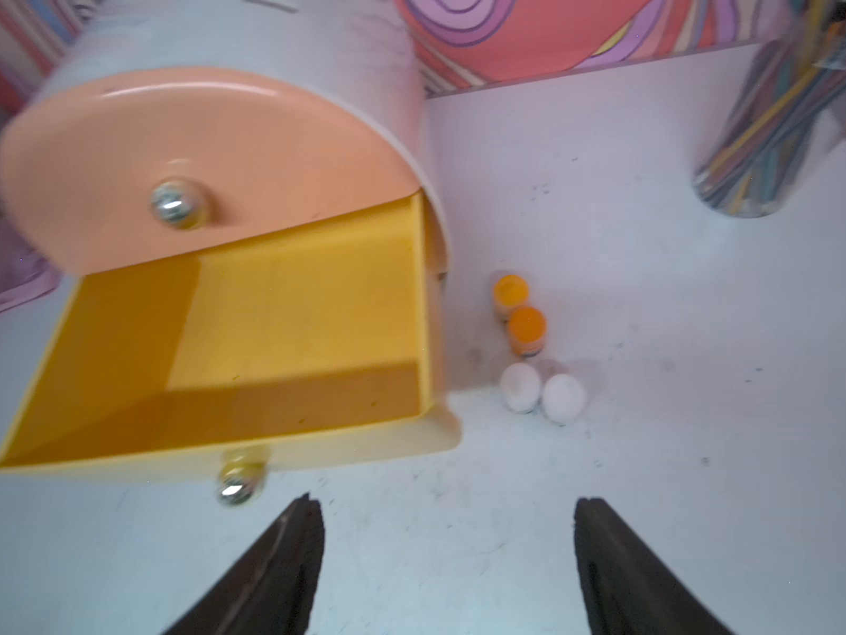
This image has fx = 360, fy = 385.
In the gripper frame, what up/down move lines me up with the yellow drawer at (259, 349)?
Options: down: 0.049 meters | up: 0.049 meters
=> down: 0.049 meters
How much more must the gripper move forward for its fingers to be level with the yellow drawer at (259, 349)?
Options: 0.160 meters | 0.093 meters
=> 0.160 meters
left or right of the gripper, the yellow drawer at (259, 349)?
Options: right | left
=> left
